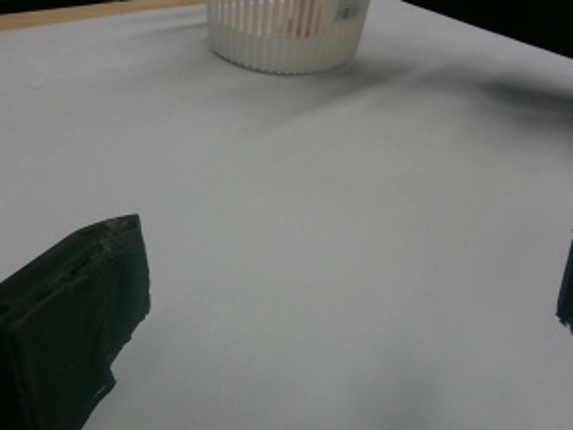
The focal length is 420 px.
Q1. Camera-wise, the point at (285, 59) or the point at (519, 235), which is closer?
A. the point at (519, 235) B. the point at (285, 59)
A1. A

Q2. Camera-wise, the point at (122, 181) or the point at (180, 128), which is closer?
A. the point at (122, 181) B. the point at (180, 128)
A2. A

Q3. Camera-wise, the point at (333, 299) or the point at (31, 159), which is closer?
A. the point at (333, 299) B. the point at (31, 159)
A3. A

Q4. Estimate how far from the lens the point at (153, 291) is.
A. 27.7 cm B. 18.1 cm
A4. B

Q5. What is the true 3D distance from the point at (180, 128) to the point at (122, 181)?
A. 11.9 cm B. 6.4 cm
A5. B

